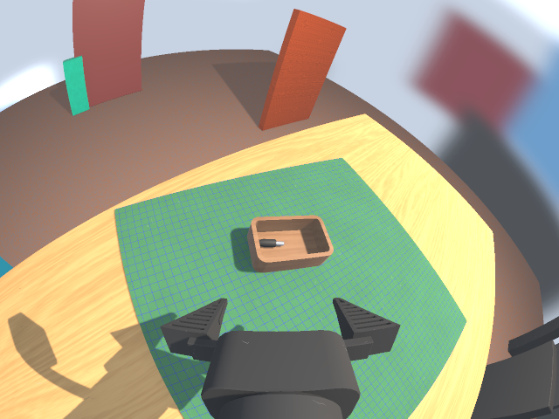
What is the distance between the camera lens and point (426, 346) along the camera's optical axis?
236mm

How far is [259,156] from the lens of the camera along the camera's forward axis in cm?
39.1

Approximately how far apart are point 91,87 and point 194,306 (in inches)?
112.15

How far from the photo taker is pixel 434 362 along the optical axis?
0.220 metres

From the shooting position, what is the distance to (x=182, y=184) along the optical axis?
30.5 cm

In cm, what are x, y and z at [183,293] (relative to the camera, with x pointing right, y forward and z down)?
(-10.2, 21.2, 9.0)

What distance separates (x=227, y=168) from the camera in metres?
0.351

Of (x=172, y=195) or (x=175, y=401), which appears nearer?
(x=175, y=401)

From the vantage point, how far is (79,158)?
1307 millimetres

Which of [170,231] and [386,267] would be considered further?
[386,267]

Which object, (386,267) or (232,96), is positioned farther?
(232,96)

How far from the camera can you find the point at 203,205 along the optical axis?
11.42 inches

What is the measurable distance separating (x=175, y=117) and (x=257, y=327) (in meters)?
2.264

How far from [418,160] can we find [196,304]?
735mm

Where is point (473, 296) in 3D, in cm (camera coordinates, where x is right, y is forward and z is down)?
(41.7, 32.5, 18.6)

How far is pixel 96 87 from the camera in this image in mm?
1650

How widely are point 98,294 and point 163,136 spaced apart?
6.231 feet
